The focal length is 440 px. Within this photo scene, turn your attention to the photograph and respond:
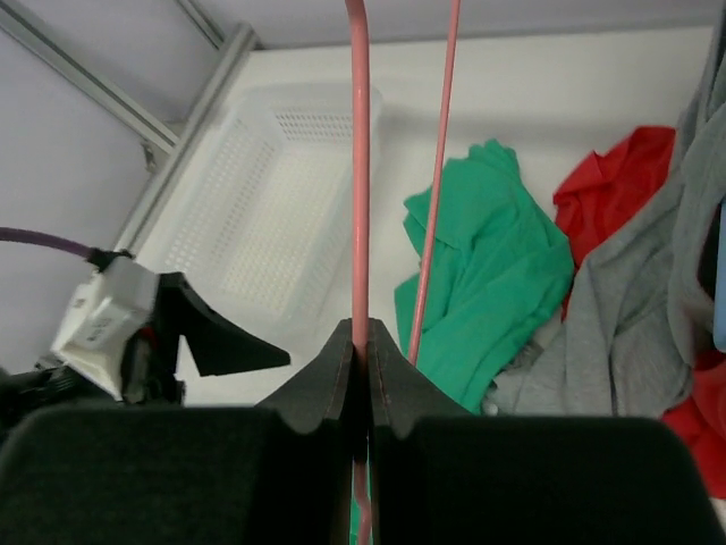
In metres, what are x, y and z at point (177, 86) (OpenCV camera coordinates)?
(-0.380, -0.389, 0.893)

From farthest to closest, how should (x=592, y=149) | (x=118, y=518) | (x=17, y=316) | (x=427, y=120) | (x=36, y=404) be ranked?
(x=17, y=316), (x=427, y=120), (x=592, y=149), (x=36, y=404), (x=118, y=518)

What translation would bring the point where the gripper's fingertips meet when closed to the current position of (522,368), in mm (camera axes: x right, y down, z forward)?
(150, 67, 265)

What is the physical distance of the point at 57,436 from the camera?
3.3 cm

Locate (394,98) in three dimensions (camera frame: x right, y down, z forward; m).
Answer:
(0.047, -0.281, 0.688)

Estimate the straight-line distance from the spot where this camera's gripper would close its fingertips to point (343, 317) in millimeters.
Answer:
425

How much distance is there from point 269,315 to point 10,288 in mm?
456

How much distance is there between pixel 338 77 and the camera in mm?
761

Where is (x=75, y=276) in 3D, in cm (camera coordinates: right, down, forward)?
(-51.9, -0.3, 78.9)

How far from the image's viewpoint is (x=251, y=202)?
0.709 meters

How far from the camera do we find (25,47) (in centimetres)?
60.8

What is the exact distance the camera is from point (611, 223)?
444 millimetres

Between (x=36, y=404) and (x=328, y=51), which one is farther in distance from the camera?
(x=328, y=51)

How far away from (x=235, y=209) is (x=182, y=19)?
471 millimetres

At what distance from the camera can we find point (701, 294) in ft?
0.850

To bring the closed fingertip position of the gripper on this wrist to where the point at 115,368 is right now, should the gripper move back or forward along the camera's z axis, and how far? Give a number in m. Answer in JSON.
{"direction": "forward", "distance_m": 0.096}

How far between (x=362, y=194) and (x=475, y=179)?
450 mm

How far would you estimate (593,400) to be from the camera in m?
0.369

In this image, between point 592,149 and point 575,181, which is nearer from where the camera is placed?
point 575,181

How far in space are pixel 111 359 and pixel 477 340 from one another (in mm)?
314

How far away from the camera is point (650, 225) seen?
1.331ft

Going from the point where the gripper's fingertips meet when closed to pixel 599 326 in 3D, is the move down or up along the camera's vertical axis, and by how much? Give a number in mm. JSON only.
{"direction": "down", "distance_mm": 24}

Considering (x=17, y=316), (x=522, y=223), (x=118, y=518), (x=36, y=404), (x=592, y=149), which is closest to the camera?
(x=118, y=518)

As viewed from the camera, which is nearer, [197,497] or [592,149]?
[197,497]

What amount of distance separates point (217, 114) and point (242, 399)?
1.880ft

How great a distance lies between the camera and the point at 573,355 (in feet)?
1.265

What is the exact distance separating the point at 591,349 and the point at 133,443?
410mm
